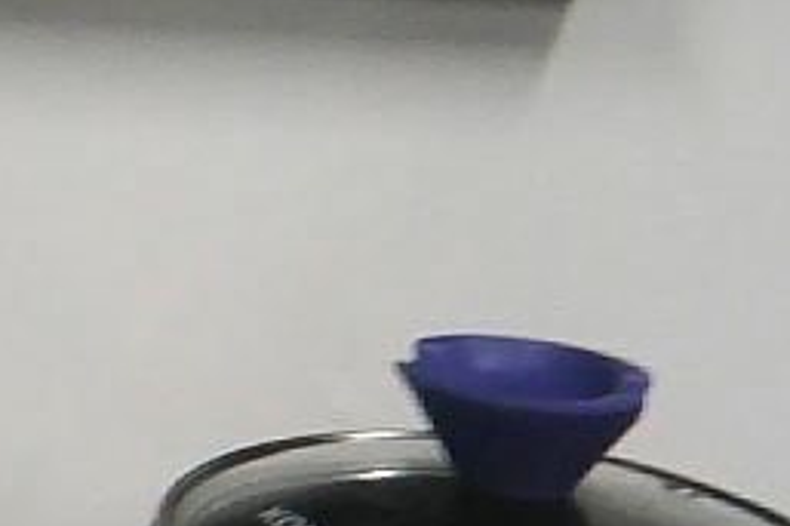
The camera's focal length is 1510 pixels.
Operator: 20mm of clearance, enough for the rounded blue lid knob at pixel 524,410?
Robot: no
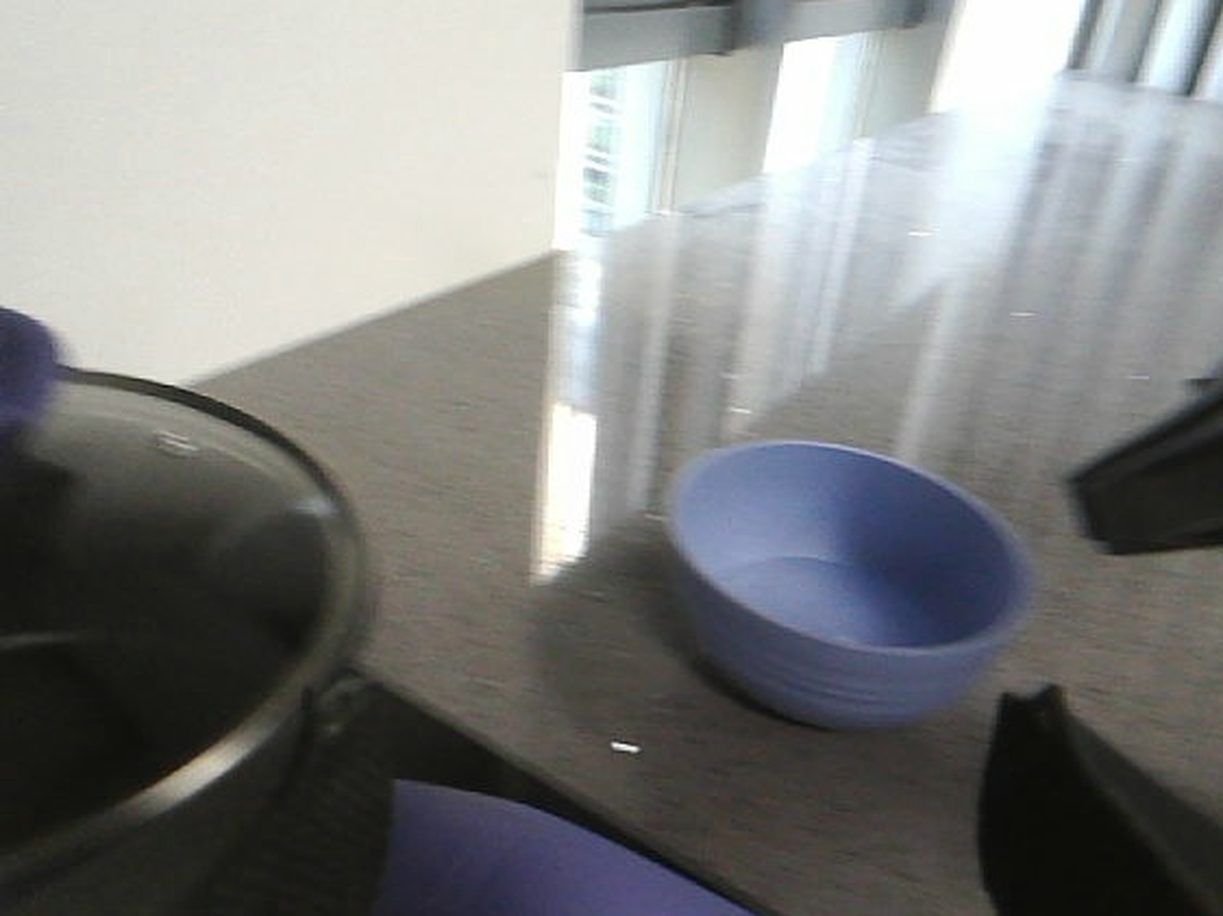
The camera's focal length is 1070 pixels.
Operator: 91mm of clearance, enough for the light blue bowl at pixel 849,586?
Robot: no
